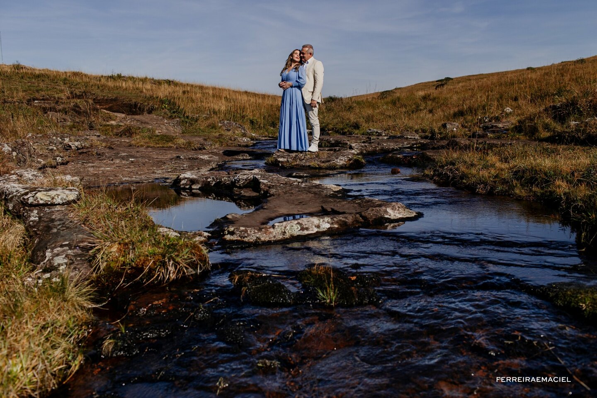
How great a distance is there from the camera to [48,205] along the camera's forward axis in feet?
16.4

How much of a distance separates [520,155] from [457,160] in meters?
1.24

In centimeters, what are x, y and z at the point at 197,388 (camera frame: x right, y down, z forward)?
(-58, 107, 235)

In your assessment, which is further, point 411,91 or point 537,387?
point 411,91

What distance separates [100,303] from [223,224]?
2.06m

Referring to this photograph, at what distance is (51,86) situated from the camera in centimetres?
2333

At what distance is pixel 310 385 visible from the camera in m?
2.34

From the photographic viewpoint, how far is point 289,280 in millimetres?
3711

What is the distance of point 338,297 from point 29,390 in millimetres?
2071

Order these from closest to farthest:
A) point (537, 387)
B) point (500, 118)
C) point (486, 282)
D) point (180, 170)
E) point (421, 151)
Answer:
point (537, 387) → point (486, 282) → point (180, 170) → point (421, 151) → point (500, 118)

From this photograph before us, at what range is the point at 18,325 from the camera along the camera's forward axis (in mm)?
2596

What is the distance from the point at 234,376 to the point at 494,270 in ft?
8.47

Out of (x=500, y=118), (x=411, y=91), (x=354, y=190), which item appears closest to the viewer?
(x=354, y=190)

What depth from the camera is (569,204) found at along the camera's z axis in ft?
19.3

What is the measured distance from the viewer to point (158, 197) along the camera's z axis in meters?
7.50

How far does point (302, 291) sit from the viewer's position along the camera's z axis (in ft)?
11.4

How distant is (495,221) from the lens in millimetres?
5543

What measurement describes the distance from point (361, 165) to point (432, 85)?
3549 cm

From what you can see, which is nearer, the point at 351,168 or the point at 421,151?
the point at 351,168

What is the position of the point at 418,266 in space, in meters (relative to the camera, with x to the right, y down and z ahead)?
(1.15, 0.64, 3.95)

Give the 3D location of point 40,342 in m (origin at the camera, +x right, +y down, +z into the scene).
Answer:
(-1.57, 0.87, 2.52)

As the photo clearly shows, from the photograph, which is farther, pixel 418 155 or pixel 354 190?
pixel 418 155

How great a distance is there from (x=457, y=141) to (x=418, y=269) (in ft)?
33.3
